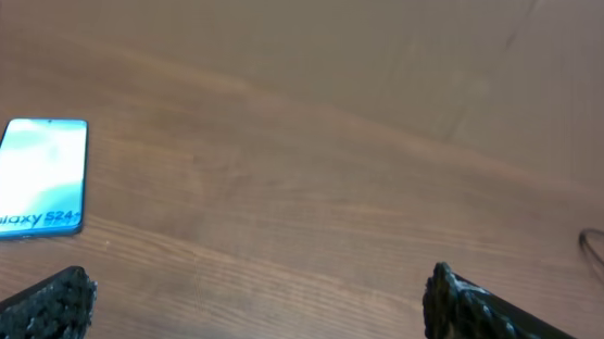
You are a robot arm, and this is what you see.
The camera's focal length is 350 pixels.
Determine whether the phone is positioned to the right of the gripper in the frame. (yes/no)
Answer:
no
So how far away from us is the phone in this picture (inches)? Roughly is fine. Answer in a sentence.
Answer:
The camera is 11 inches from the phone.
